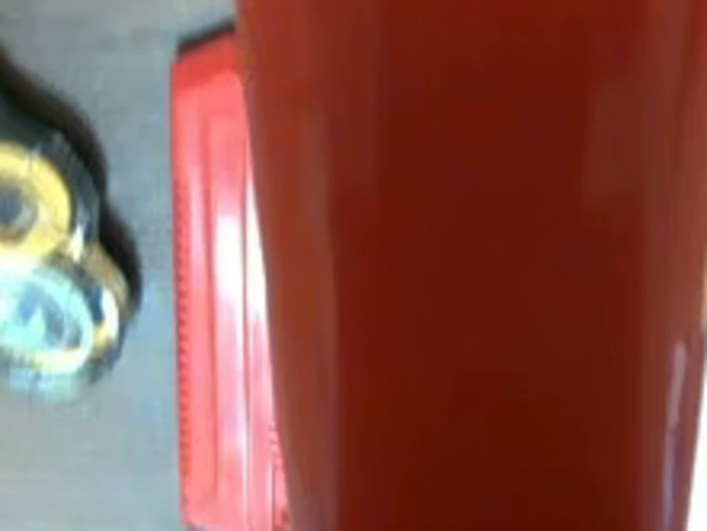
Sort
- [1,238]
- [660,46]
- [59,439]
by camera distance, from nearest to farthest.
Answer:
[660,46] → [1,238] → [59,439]

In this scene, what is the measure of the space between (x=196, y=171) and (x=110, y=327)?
1.99 inches

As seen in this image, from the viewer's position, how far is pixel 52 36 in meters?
0.230

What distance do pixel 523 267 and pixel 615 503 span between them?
0.015 metres

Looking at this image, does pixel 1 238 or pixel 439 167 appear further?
pixel 1 238

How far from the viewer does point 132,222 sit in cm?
25.2

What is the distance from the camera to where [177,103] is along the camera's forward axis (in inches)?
8.86

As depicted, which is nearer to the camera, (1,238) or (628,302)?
(628,302)

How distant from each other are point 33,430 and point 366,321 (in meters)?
0.253

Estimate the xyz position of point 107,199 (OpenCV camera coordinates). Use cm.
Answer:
(-5.7, -1.5, 24.9)

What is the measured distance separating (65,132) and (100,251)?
29mm

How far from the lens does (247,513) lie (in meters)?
0.275

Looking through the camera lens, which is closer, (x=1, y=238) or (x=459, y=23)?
(x=459, y=23)

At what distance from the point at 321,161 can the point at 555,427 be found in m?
0.019

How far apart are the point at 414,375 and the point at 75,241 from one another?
20.2 centimetres

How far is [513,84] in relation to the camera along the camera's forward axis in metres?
0.047

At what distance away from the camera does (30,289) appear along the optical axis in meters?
0.250

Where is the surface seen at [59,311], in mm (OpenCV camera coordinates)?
(-68, 11, 253)

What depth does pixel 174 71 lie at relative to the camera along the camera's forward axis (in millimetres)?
225

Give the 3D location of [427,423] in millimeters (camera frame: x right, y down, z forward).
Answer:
(4, 8, 55)

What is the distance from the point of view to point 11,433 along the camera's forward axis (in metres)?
0.289

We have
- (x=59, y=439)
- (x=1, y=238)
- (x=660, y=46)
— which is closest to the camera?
(x=660, y=46)

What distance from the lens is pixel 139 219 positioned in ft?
0.824
